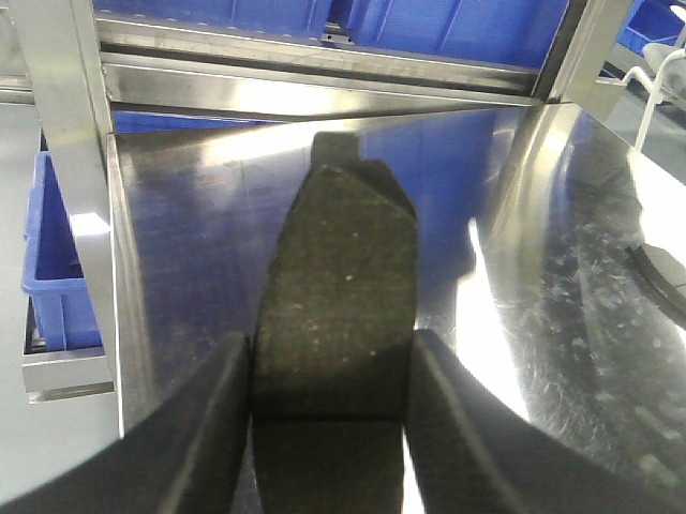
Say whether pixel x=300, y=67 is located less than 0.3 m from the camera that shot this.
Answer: no
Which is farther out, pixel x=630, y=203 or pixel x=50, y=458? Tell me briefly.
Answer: Pixel x=50, y=458.
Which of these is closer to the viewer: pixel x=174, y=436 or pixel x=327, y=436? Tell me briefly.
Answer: Pixel x=174, y=436, I think.
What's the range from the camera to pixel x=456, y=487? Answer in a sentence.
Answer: That's 0.080 m.
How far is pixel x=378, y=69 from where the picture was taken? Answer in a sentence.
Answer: Its depth is about 0.671 m.
